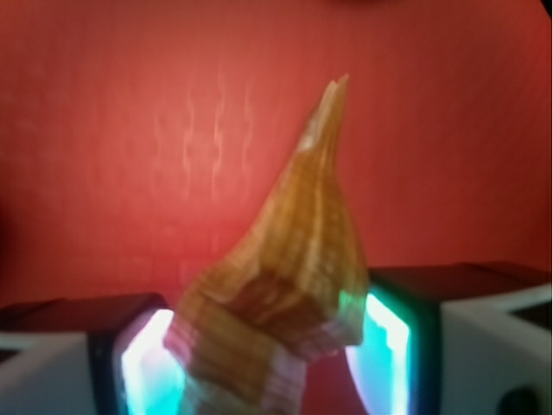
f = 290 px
Operator: Tell me the distance from the viewpoint to the point at x=393, y=55. Use a full sentence.
Robot: The camera sees the point at x=393, y=55 at a depth of 3.7in.
Operator: How distant is the point at x=276, y=39 from the point at x=14, y=134? Use a full sentence.
Robot: In the real scene, the point at x=14, y=134 and the point at x=276, y=39 are separated by 3.5in, point to point.
Operator: I want to know how far the point at x=60, y=126 is from the camera. Use a full sentence.
Robot: The point at x=60, y=126 lies at roughly 3.3in from the camera.
Operator: Has the point at x=225, y=55 got more than 2.3in of space between it and the camera? Return a boolean.
Robot: True
Operator: The point at x=276, y=39 is how far from the camera? Use a full sentence.
Robot: Relative to the camera, the point at x=276, y=39 sits at a depth of 3.6in.
